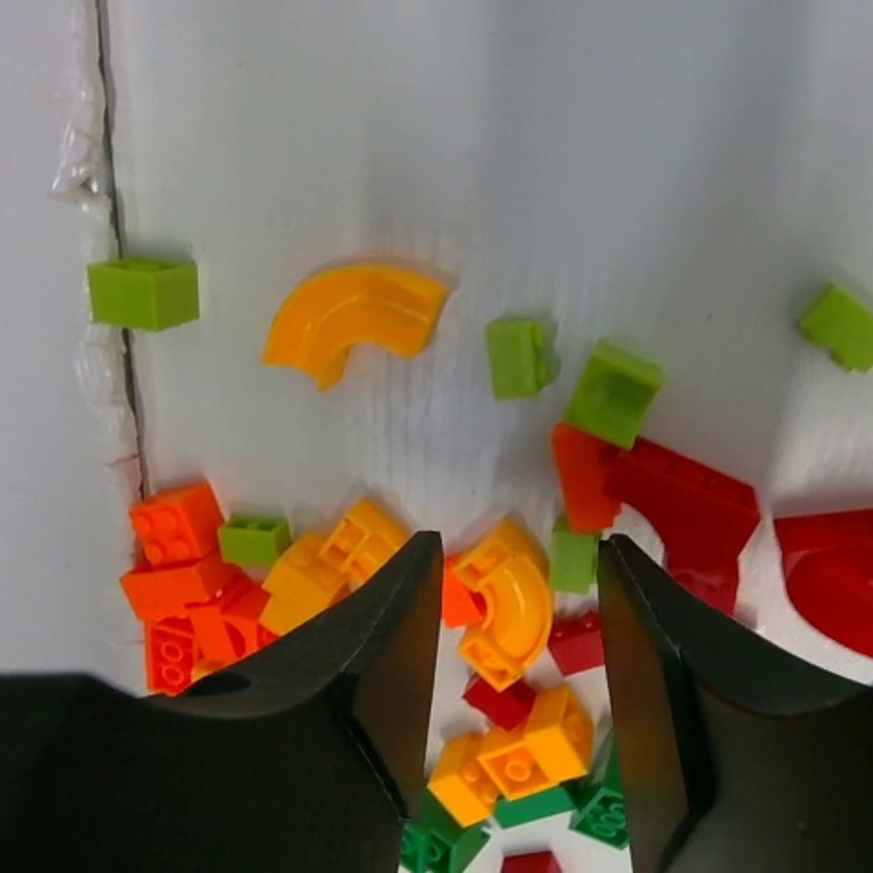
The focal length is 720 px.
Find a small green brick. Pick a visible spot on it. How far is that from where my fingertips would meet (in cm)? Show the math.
Where the fingertips would meet: at (518, 549), depth ≈ 14.9 cm
Small green brick: at (137, 291), depth ≈ 15.2 cm
Forward = object depth - fingertip depth = 15.2 - 14.9 = 0.3 cm
Right of the fingertips ≈ -8.2 cm
Down from the fingertips ≈ -5.4 cm
Total distance = √(forward² + right² + down²) = √(0.3² + (-8.2)² + (-5.4)²) = 9.8 cm
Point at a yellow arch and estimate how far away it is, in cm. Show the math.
Location: (350, 304)
Edge pixels: (264, 353), (442, 285)
Span in the image = √((442 - 264)² + (353 - 285)²) = 191 px
True span ≈ 4.3 cm
Depth = focal length × true span / span in the image = 720 × 4.3 / 191 = 16.2 cm
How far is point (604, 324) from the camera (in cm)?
15.1
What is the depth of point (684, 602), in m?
0.103
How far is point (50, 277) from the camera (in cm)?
16.3
